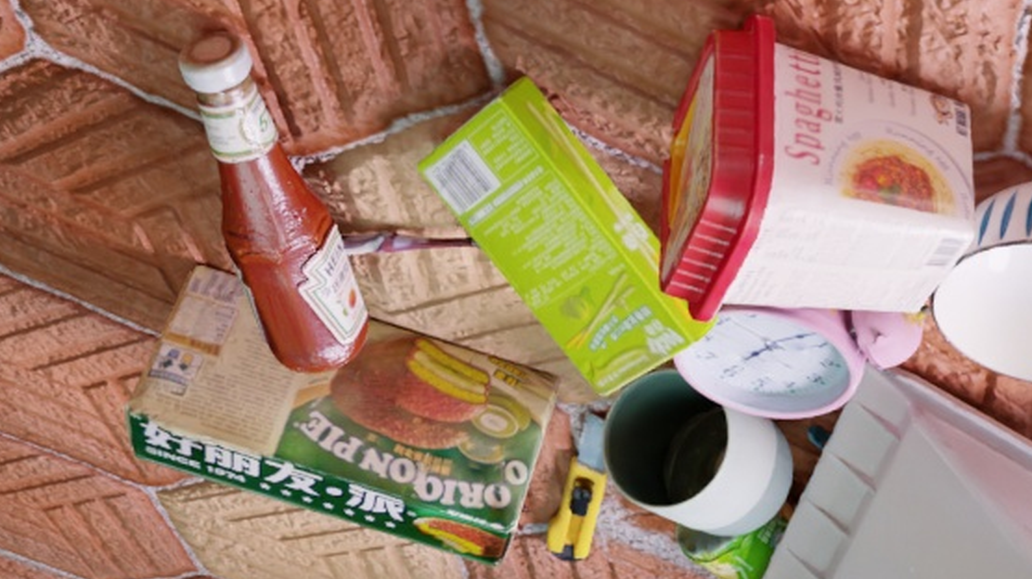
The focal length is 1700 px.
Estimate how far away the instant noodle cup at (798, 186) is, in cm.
77.6
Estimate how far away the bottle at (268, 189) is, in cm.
91.6
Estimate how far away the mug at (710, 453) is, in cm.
101.1
